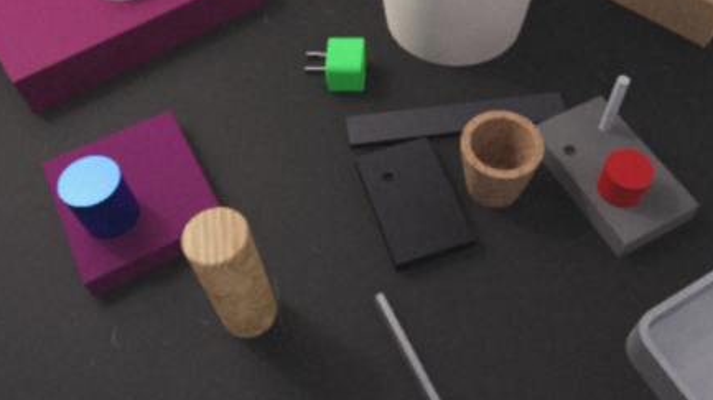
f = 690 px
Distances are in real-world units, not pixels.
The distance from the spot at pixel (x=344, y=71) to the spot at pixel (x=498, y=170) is 0.128 m.
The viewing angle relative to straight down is 31°.
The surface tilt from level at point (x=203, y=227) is 0°.
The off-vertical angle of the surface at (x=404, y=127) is 90°.
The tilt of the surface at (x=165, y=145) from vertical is 90°.
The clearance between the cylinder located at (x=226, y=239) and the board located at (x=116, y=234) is 0.037 m.
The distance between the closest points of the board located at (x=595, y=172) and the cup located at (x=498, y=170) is 0.017 m.
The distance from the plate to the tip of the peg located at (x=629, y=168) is 0.021 m.
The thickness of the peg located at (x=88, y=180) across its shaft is 0.030 m.
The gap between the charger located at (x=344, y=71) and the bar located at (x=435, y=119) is 0.021 m.
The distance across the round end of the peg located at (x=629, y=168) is 0.027 m.
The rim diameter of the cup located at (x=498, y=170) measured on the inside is 0.037 m.
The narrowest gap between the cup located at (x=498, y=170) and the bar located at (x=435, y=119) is 0.021 m.
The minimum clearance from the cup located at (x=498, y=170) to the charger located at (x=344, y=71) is 0.087 m.
